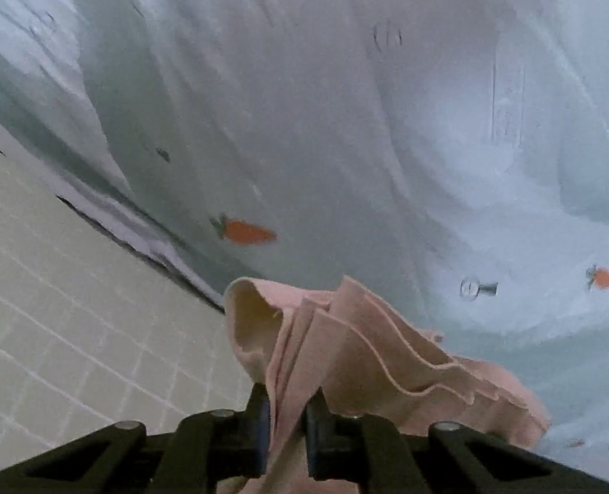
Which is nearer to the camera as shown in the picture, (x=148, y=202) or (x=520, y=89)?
(x=520, y=89)

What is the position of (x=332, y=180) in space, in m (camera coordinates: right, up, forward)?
(0.027, 0.064, 0.410)

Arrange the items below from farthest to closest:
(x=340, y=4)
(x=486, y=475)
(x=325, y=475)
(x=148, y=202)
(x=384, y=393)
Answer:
(x=148, y=202) → (x=340, y=4) → (x=384, y=393) → (x=325, y=475) → (x=486, y=475)

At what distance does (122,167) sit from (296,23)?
23.4cm

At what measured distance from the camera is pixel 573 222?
0.441 metres

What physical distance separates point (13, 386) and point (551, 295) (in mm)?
568

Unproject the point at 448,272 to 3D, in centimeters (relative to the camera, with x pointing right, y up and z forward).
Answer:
(15.8, -2.6, 45.7)

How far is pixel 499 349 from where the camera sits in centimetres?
51.1

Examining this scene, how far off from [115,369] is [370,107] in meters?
0.322

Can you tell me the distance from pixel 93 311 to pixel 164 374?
3.41 inches

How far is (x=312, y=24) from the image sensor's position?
13.59 inches

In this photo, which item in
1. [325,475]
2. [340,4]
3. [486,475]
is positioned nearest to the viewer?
[486,475]

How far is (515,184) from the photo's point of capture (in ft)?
1.380

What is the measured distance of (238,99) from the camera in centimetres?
37.4

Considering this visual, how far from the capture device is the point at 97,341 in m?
0.331

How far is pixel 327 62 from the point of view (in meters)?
0.361

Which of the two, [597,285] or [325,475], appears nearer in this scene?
[325,475]

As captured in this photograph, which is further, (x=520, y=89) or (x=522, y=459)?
(x=520, y=89)

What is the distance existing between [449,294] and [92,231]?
39.9 centimetres

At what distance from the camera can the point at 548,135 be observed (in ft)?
1.301

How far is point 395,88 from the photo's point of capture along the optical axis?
37.4 cm

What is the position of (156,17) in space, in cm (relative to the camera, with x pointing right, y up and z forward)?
(-13.2, 21.4, 33.8)

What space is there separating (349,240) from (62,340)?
0.943ft
